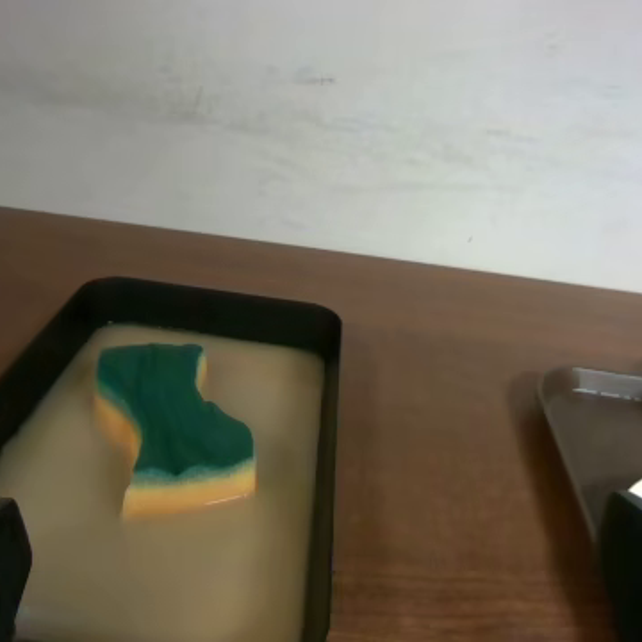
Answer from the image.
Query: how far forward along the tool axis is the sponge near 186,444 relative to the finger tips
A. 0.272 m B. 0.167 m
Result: B
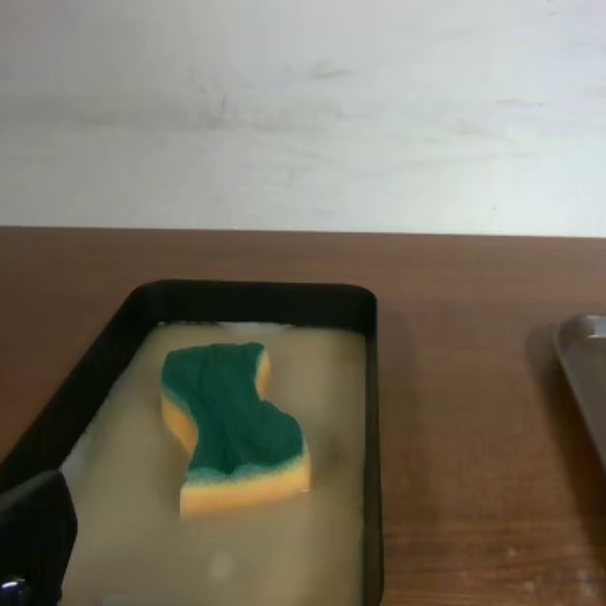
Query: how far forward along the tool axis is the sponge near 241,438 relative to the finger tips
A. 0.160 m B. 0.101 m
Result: A
